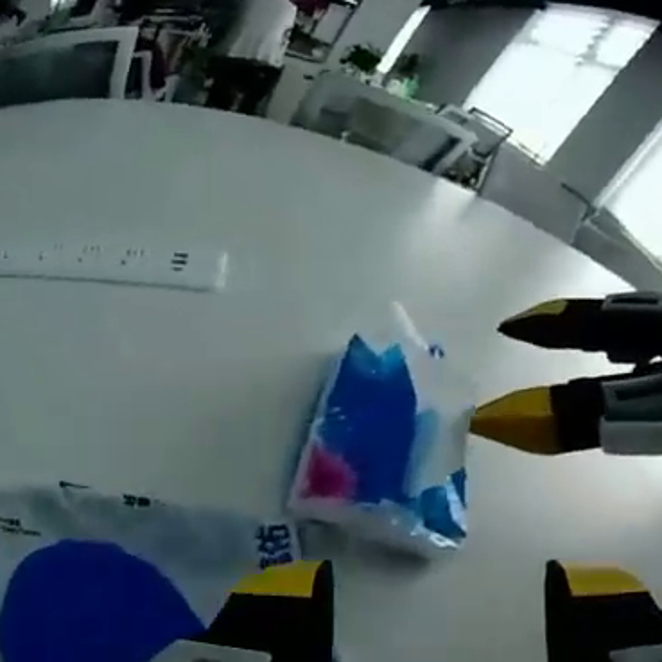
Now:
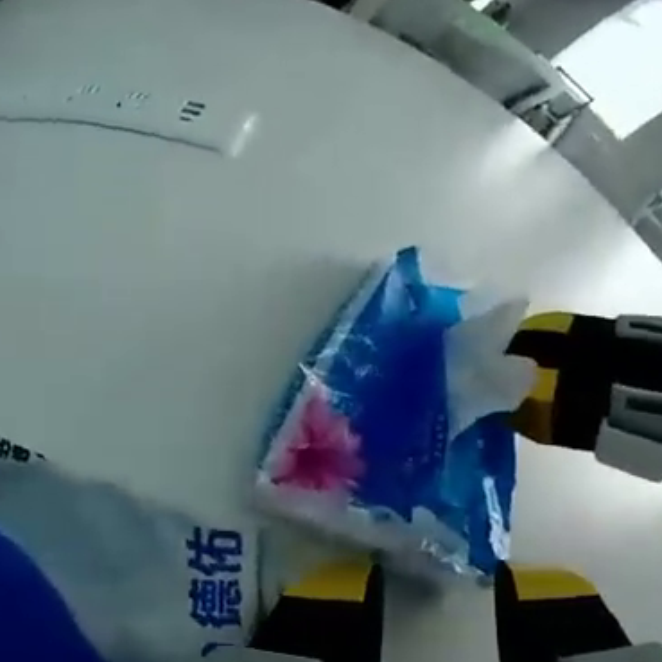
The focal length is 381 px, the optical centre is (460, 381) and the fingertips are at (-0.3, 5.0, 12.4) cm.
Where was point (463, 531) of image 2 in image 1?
[433, 512]
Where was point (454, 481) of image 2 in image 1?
[430, 477]
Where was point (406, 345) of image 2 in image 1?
[377, 396]
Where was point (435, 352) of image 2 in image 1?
[401, 393]
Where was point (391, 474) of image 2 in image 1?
[380, 475]
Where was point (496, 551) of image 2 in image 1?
[456, 521]
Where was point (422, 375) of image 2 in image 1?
[393, 410]
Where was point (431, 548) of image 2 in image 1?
[415, 527]
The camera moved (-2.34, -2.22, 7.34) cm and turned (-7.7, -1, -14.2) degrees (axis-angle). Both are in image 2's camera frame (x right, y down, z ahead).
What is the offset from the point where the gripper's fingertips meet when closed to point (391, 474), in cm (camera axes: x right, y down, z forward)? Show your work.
In image 1: (380, 475)
Lens distortion: small
With the camera's turn undone = (380, 475) rotated by (7.7, 1, 14.2) degrees = (375, 401)
Parallax in y = 401 − 474 = -73 px
Pixels from centre = 401 − 381 = 20 px
Depth = (focal length × move down − pixels from centre × move ahead) ÷ parallax = (381 × (-2.22) − 20 × 7.34) ÷ (-73) = (-845.82 − 146.8) ÷ (-73) = -992.62 ÷ (-73) = 13.6 cm
Right of the camera = (x − centre x) × depth ÷ focal length = (391 − 460) × 13.6 ÷ 381 = -2.5 cm
Down from the camera = (y − centre y) × depth ÷ focal length = (474 − 381) × 13.6 ÷ 381 = 3.3 cm
Offset = (right, down, depth) − fingertips = (-2.5, 3.3, 13.6) − (-0.3, 5.0, 12.4) = (-2.2, -1.7, 1.2) cm
Between the fingers? maybe
